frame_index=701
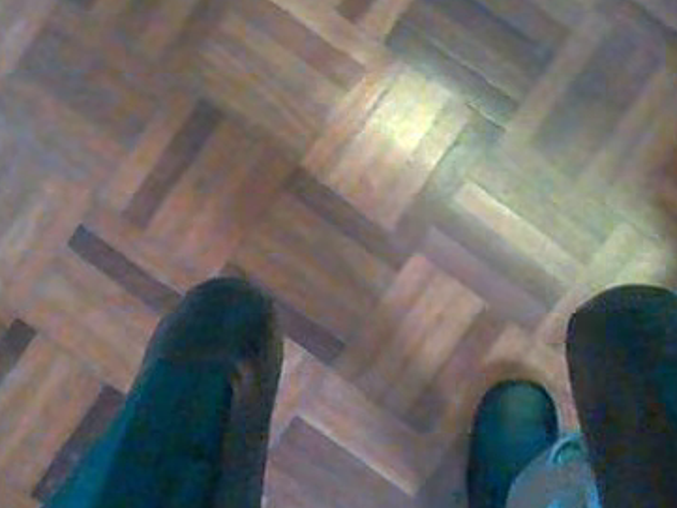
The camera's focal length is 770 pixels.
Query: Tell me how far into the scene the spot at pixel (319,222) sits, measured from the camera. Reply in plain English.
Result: The image puts the spot at pixel (319,222) at a depth of 25.7 inches.
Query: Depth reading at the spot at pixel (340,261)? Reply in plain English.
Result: The spot at pixel (340,261) has a depth from the camera of 25.7 inches.
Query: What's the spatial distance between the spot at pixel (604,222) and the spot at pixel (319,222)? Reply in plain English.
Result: From the spot at pixel (604,222) to the spot at pixel (319,222) it is 9.4 inches.
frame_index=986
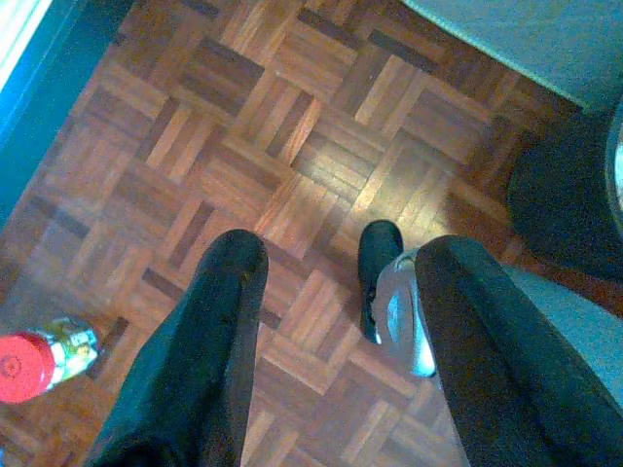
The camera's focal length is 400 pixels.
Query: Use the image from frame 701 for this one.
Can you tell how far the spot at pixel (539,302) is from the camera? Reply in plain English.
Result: The spot at pixel (539,302) is at a depth of 25.0 inches.
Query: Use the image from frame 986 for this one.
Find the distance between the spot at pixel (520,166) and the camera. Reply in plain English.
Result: The distance from the camera to the spot at pixel (520,166) is 23.6 inches.
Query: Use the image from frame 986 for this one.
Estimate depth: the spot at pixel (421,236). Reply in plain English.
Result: From the look of it, the spot at pixel (421,236) is 25.3 inches from the camera.
